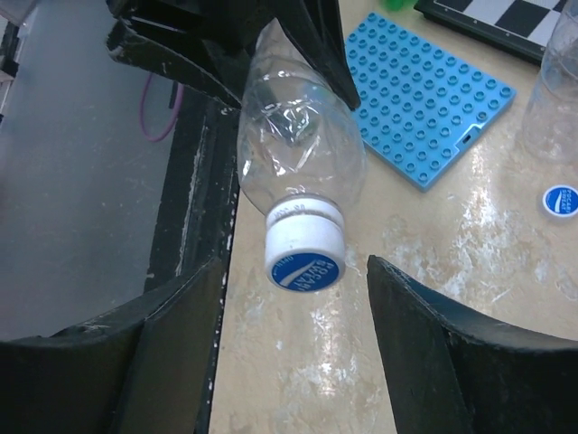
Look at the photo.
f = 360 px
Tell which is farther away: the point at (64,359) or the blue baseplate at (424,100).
the blue baseplate at (424,100)
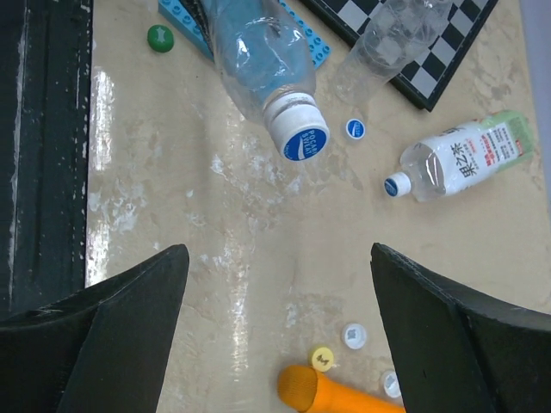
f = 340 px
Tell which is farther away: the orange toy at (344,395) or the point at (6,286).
the orange toy at (344,395)
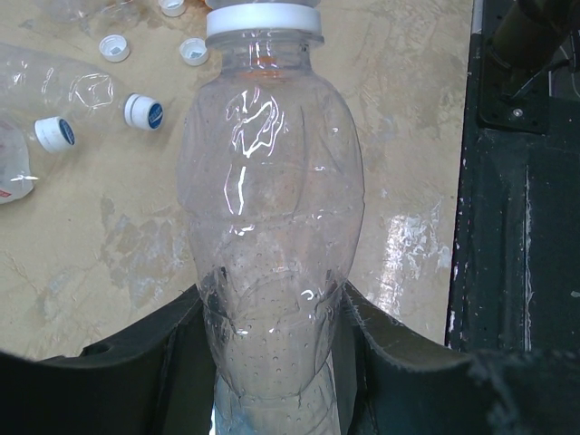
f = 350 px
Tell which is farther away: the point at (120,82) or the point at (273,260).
the point at (120,82)
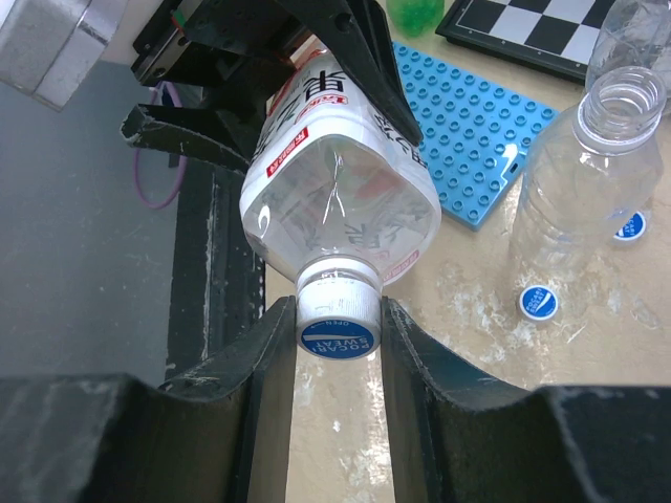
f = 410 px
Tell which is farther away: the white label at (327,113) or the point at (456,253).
the point at (456,253)
